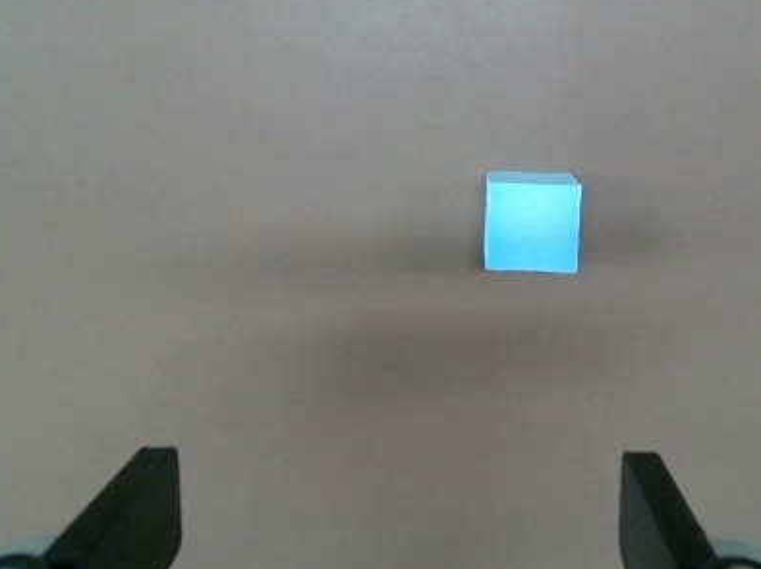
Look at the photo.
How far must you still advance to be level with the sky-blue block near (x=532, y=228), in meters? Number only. 0.341
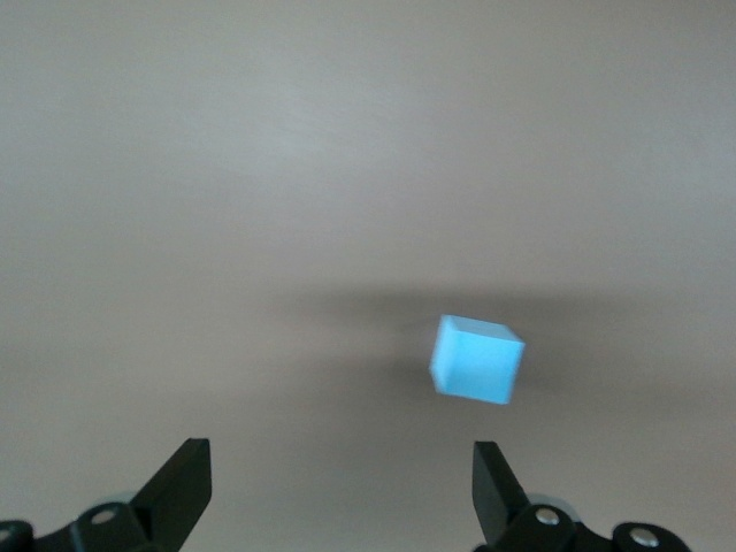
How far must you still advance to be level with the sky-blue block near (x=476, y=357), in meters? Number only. 0.227
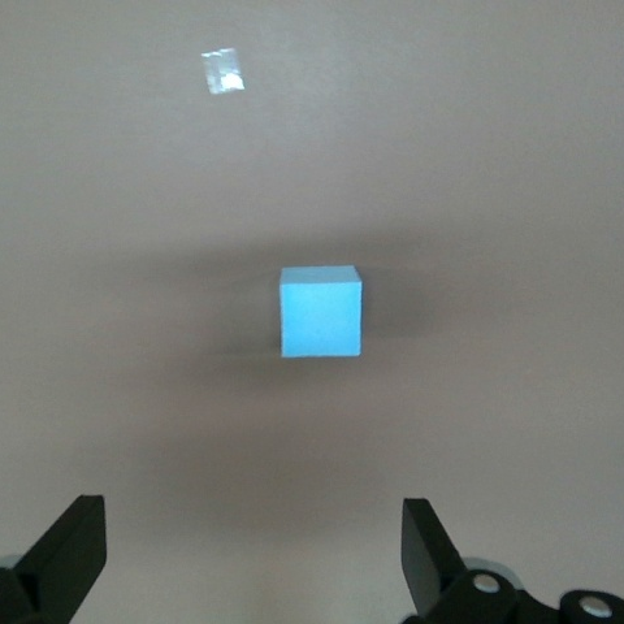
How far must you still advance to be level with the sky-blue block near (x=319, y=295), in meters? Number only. 0.233
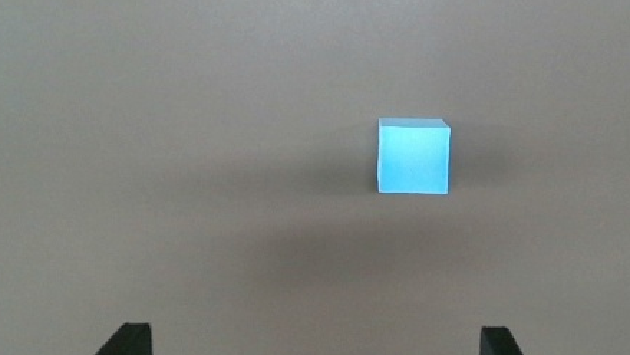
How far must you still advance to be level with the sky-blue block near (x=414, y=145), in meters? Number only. 0.337
